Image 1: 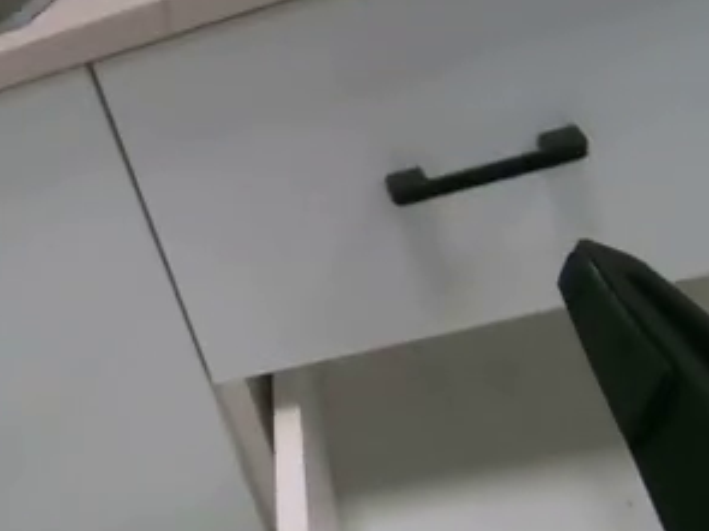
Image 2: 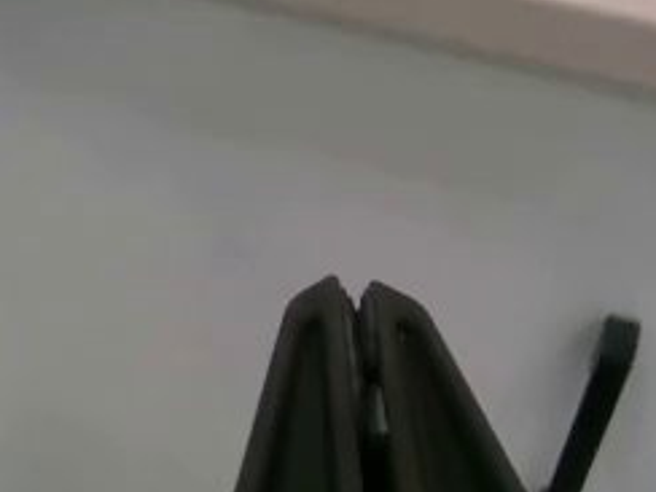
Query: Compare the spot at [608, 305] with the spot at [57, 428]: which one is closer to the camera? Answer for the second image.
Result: spot at [608, 305]
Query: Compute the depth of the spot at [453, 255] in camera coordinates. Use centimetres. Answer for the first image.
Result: 48.2
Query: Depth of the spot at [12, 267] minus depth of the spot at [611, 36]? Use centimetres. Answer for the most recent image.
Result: 14.8
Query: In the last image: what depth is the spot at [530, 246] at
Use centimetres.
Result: 31.8
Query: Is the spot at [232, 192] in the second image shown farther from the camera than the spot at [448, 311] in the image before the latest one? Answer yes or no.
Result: no
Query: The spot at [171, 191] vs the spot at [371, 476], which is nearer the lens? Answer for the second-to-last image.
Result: spot at [171, 191]
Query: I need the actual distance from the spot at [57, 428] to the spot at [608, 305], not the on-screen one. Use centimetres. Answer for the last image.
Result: 29.2
